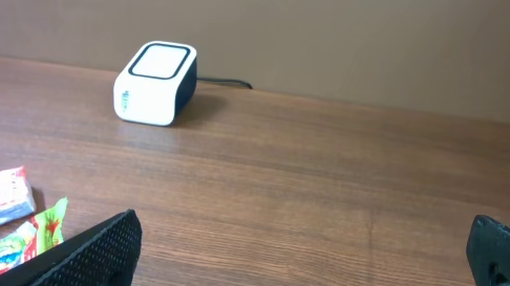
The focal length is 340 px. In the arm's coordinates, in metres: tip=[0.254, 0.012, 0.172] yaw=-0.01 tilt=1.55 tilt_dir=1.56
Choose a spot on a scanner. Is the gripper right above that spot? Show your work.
Scanner: at (157, 84)
Where the gripper would land: below the image
Error right in the image: about -0.194 m
Error up in the image: about 0.365 m
Image right, in the arm's axes = (cos(yaw), sin(yaw)) = (cos(-0.01), sin(-0.01)) = (1.000, -0.010)
Image up, in the arm's axes = (-sin(yaw), cos(yaw)) = (0.010, 1.000)
Move = error right * image right + error up * image up = -0.194 * (1.000, -0.010) + 0.365 * (0.010, 1.000) = (-0.190, 0.367) m
New position = tip + move = (0.254, 0.012) + (-0.190, 0.367) = (0.064, 0.379) m
Length of the move = sqrt((-0.190)^2 + 0.367^2) = 0.413 m
Lined up (within 0.02 m)? 0.413 >= 0.02, so no
